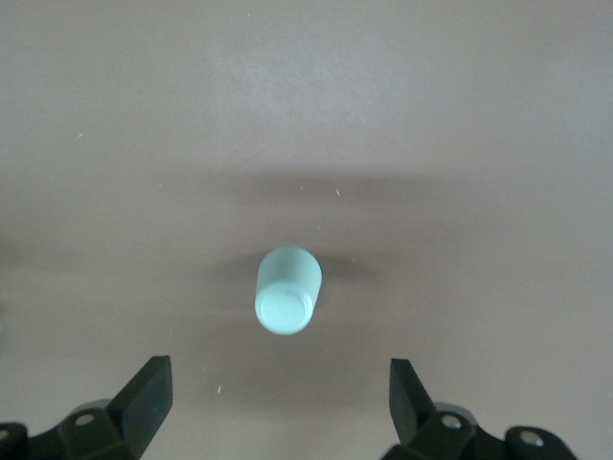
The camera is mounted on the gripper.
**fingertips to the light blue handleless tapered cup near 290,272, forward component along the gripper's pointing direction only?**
Around 20.8 centimetres.

